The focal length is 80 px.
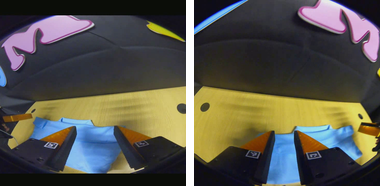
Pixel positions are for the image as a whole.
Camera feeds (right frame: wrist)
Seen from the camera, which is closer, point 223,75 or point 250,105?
point 223,75

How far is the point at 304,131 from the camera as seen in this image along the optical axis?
9.60 inches

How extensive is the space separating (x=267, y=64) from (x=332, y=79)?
0.204m

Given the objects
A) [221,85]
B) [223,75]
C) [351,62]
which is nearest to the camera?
[351,62]

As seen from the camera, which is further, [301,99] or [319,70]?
[301,99]

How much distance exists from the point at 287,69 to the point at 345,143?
37.8cm

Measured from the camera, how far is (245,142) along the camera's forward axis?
18.1 centimetres

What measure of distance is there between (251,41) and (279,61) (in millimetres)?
87

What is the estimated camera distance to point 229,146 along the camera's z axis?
14.9cm

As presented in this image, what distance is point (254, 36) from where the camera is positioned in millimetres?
116

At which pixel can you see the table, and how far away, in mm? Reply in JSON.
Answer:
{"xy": [237, 116], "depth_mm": 240}

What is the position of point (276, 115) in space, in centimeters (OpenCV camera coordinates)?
(-3.7, 9.1, 28.5)

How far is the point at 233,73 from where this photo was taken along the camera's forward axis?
0.214 meters

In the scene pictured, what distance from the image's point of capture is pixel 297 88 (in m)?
0.288

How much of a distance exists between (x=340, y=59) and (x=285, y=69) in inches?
5.99

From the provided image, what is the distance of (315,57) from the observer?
169mm

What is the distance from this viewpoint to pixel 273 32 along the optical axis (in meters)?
0.113

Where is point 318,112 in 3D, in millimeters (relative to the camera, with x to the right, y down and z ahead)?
(137, 98, 329)
